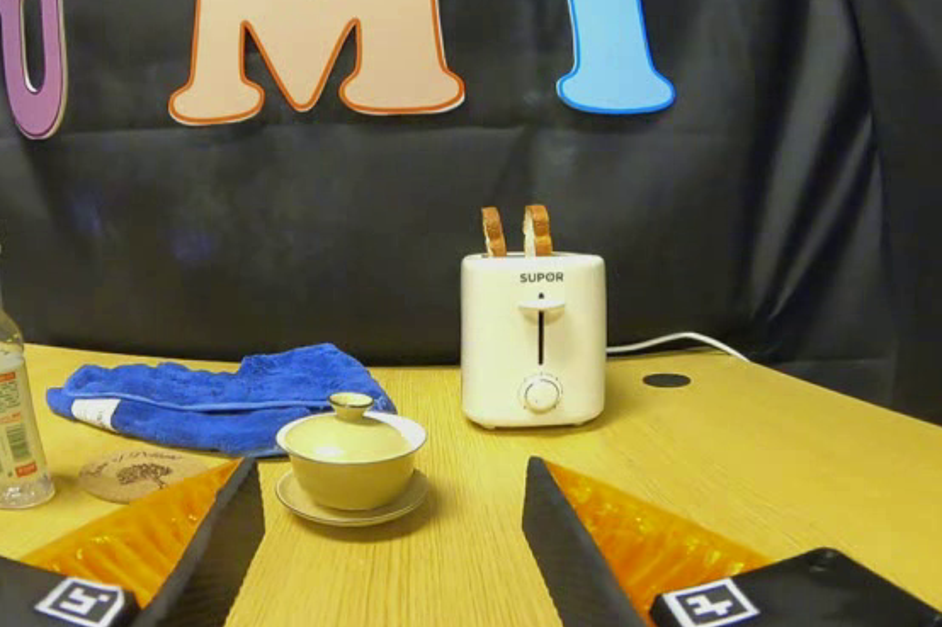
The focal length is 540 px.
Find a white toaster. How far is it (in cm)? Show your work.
Location: (533, 298)
Edges: (461, 340), (604, 340)
Apparent size = 604 - 461 = 143 px
Actual size ≈ 12.7 cm
Depth = focal length · actual size / apparent size = 540 · 12.7 / 143 = 48.0 cm
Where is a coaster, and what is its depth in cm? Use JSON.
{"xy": [300, 502], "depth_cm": 29.3}
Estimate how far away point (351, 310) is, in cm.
70.7
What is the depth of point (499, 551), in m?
0.26
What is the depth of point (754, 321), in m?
0.66
